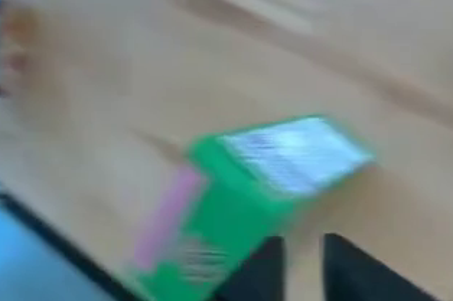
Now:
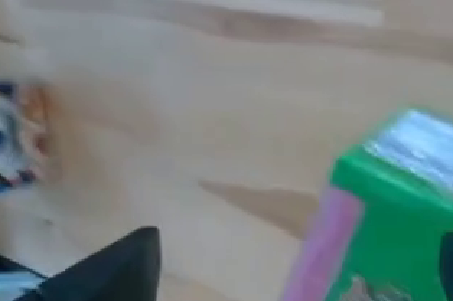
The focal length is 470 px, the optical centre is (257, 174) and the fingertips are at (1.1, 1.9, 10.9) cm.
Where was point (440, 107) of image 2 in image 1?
[343, 120]
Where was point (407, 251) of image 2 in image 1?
[220, 217]
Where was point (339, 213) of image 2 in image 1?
[181, 178]
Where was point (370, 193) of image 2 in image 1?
[213, 172]
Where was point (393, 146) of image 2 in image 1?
[251, 140]
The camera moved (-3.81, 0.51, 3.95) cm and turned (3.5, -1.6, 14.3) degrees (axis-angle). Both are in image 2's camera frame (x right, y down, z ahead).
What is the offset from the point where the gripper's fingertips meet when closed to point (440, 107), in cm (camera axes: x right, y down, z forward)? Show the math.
Match in image 1: (343, 120)
Lens distortion: small
Without the rotation = (343, 120) rotated by (-3.5, 1.6, -14.3) degrees = (343, 127)
Parallax in x = 343 − 440 = -97 px
Pixels from centre = 343 − 257 = 86 px
Depth = (focal length × move right − pixels from centre × move ahead) ÷ parallax = (470 × (-3.81) − 86 × 3.95) ÷ (-97) = (-1790.7 − 339.7) ÷ (-97) = -2130.4 ÷ (-97) = 22.0 cm
Right of the camera = (x − centre x) × depth ÷ focal length = (440 − 257) × 22.0 ÷ 470 = 8.6 cm
Down from the camera = (y − centre y) × depth ÷ focal length = (107 − 174) × 22.0 ÷ 470 = -3.1 cm
Offset = (right, down, depth) − fingertips = (8.6, -3.1, 22.0) − (1.1, 1.9, 10.9) = (7.5, -5.0, 11.1) cm
Would closing now pinch that exact spot? no
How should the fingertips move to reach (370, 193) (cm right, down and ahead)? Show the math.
Match in image 1: (213, 172)
Lens distortion: small
Without the rotation = (213, 172) rotated by (-3.5, 1.6, -14.3) degrees = (230, 210)
Parallax in x = 230 − 370 = -140 px
Pixels from centre = 230 − 257 = -27 px
Depth = (focal length × move right − pixels from centre × move ahead) ÷ parallax = (470 × (-3.81) − (-27) × 3.95) ÷ (-140) = (-1790.7 − (-106.65)) ÷ (-140) = -1684.05 ÷ (-140) = 12.0 cm
Right of the camera = (x − centre x) × depth ÷ focal length = (370 − 257) × 12.0 ÷ 470 = 2.9 cm
Down from the camera = (y − centre y) × depth ÷ focal length = (193 − 174) × 12.0 ÷ 470 = 0.5 cm
Offset = (right, down, depth) − fingertips = (2.9, 0.5, 12.0) − (1.1, 1.9, 10.9) = (1.8, -1.4, 1.1) cm
Would closing now pinch that exact spot? maybe
